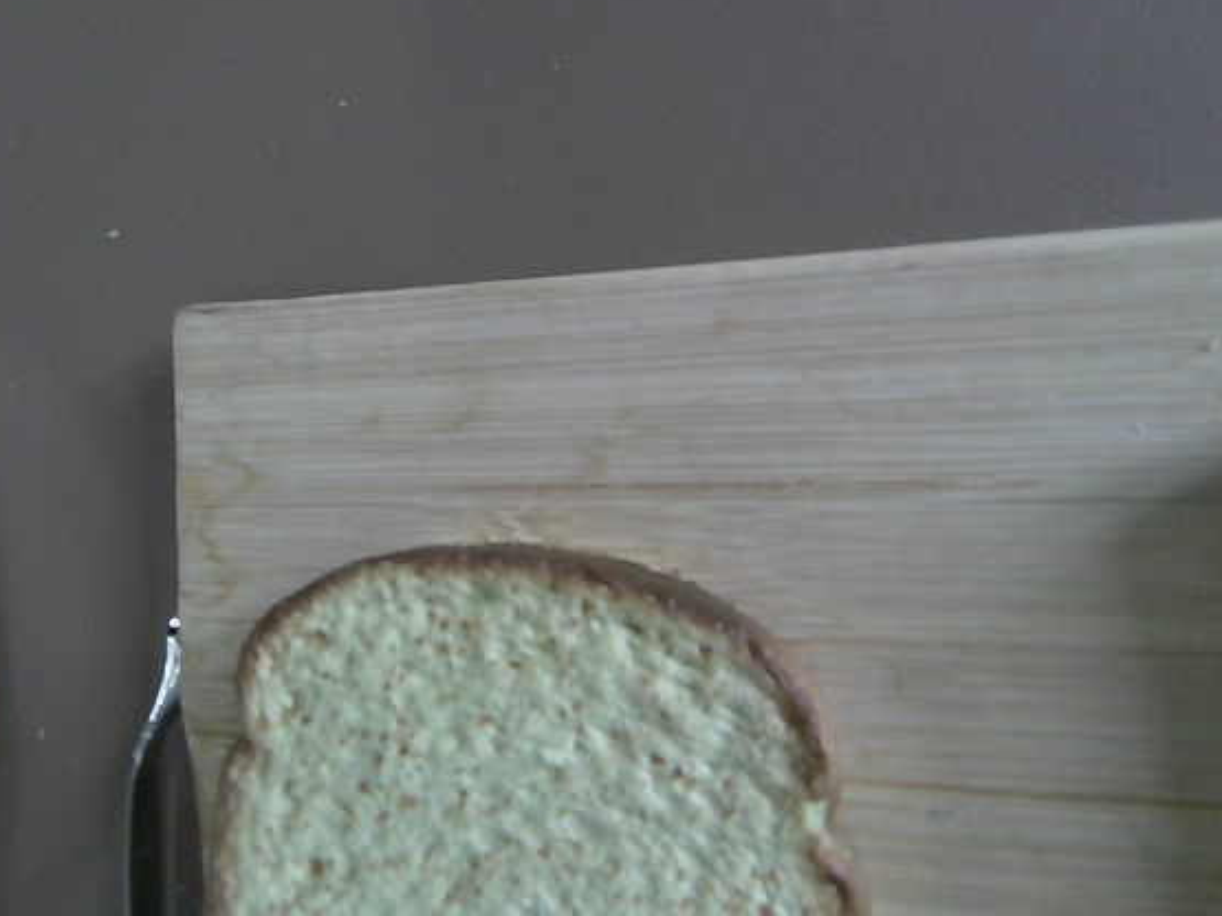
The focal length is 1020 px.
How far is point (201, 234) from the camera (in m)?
0.230
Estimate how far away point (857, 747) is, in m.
0.166
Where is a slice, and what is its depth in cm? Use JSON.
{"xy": [496, 727], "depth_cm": 16.3}
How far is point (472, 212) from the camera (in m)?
0.210
